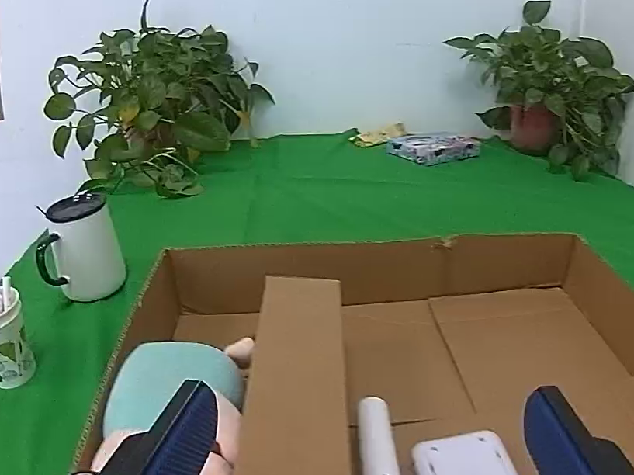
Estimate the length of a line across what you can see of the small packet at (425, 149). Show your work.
Physical size ≈ 22.1 cm
Opposite edges: (385, 149), (479, 151)
Size in the image = √((479 − 385)² + (151 − 149)²) = 94 px
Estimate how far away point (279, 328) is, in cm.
33.1
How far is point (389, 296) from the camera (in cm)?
51.3
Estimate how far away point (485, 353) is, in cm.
44.4
